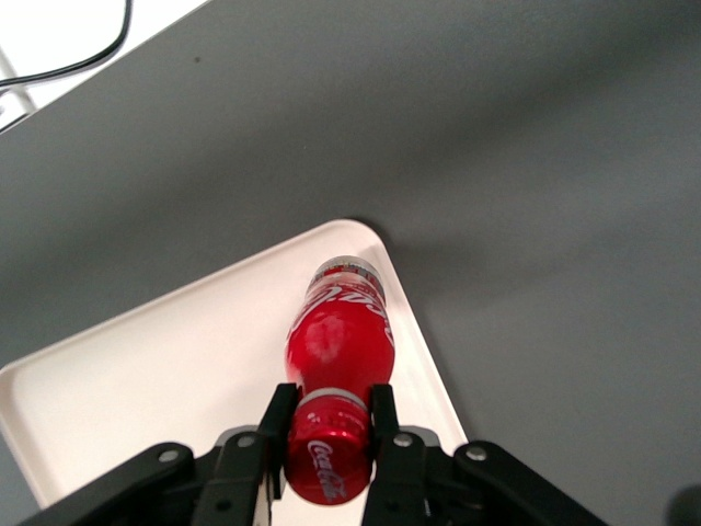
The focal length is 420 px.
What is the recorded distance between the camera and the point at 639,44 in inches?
11.76

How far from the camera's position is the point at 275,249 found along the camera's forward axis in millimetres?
335

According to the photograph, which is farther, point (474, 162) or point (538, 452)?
point (538, 452)

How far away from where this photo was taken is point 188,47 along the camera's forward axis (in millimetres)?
321

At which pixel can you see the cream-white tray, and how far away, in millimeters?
(154, 374), 356 millimeters

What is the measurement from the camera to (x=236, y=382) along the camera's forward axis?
13.85 inches

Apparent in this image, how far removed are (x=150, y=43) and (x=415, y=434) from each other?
348 millimetres

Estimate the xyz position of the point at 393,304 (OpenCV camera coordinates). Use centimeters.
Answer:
(3.0, 3.2, 33.3)

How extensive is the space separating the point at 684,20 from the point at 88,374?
537 millimetres

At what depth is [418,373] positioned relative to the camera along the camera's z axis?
1.110 ft

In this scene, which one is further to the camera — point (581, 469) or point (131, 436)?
point (131, 436)

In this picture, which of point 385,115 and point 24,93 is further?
point 24,93

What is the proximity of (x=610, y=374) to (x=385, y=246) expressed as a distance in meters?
0.205

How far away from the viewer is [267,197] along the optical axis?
0.331 meters

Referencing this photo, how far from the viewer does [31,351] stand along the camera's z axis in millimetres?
363

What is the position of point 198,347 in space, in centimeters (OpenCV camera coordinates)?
(-13.1, 7.0, 35.1)

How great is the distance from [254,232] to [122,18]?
0.647ft

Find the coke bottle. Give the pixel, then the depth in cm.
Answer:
(337,341), 16.2 cm

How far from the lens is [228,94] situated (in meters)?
0.323
